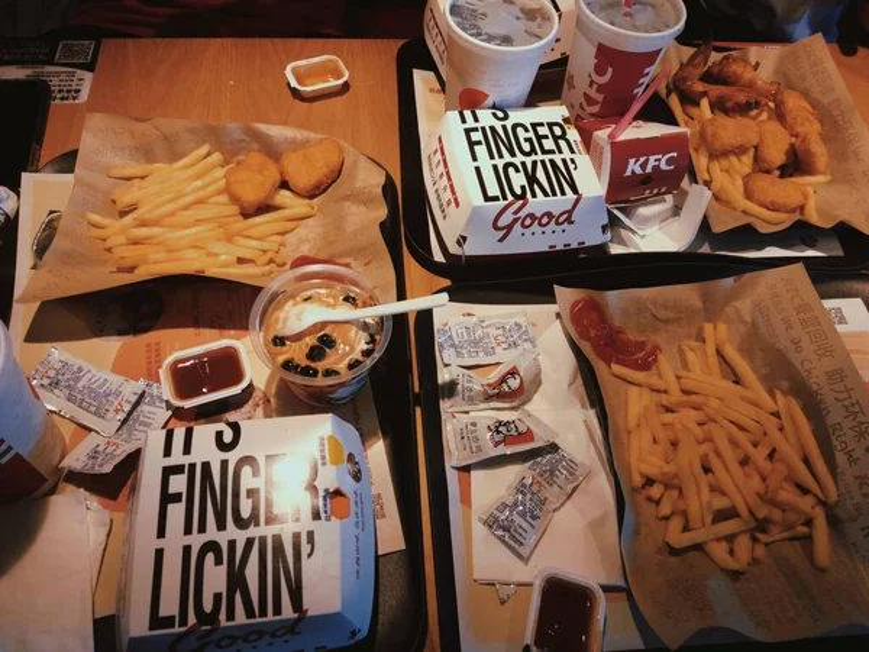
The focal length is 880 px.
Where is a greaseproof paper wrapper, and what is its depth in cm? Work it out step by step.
Location: (229, 139)
Edges: (70, 200), (385, 206)
Span in the image = √((385 - 70)² + (206 - 200)²) = 315 px
Physical span ≈ 24.9 cm
Depth = focal length · physical span / span in the image = 880 · 24.9 / 315 = 69.6 cm
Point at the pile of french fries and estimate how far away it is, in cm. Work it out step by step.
Location: (724, 455)
Edges: (658, 354), (820, 568)
Span in the image = √((820 - 658)² + (568 - 354)²) = 268 px
Physical span ≈ 18.3 cm
Depth = focal length · physical span / span in the image = 880 · 18.3 / 268 = 60.1 cm
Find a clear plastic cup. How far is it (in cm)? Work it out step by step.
Location: (320, 383)
Edges: (300, 267), (336, 404)
Span in the image = √((336 - 300)² + (404 - 267)²) = 142 px
Physical span ≈ 9.8 cm
Depth = focal length · physical span / span in the image = 880 · 9.8 / 142 = 60.7 cm
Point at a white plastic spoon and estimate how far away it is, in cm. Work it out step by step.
Location: (342, 315)
Edges: (278, 322), (448, 300)
Span in the image = √((448 - 278)² + (322 - 300)²) = 171 px
Physical span ≈ 11.6 cm
Depth = focal length · physical span / span in the image = 880 · 11.6 / 171 = 59.7 cm
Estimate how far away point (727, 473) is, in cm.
59.1
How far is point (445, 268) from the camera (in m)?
0.690
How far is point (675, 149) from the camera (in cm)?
68.3
